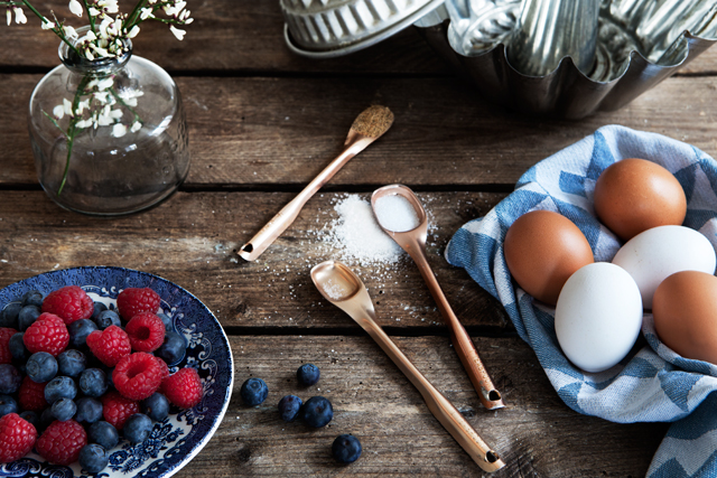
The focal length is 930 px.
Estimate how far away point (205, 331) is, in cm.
47.7
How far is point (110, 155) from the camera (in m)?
0.53
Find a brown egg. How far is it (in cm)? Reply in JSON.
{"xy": [545, 253], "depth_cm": 49.4}
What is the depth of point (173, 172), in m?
0.56
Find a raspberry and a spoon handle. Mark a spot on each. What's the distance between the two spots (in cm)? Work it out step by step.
Raspberry: pixel (68, 303), depth ~ 45.8 cm
Spoon handle: pixel (461, 338), depth ~ 50.0 cm
Offset across the image ~ 19.8 cm
Depth offset = 50.0 - 45.8 = 4.2 cm
Straight-line distance = sqrt(offset across the image**2 + depth offset**2) = sqrt(19.8**2 + 4.2**2) = 20.2 cm
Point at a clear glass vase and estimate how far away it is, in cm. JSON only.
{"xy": [109, 132], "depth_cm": 52.9}
